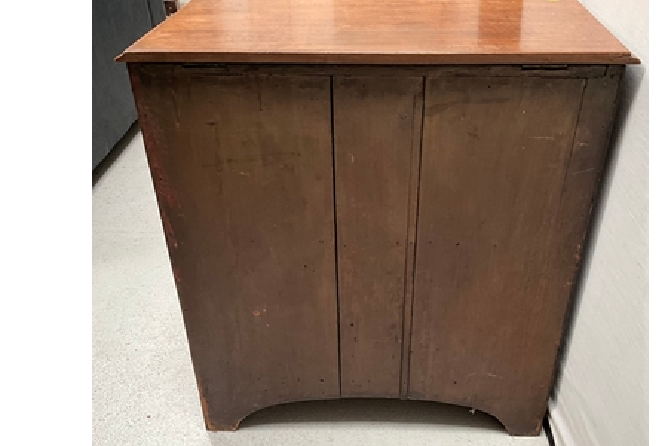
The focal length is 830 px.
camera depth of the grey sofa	2.22 m
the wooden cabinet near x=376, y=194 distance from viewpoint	1.16 m
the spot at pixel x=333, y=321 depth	1.29 m
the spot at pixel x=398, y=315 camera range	1.28 m
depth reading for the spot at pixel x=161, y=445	1.40 m
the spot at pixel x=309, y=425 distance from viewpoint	1.44 m
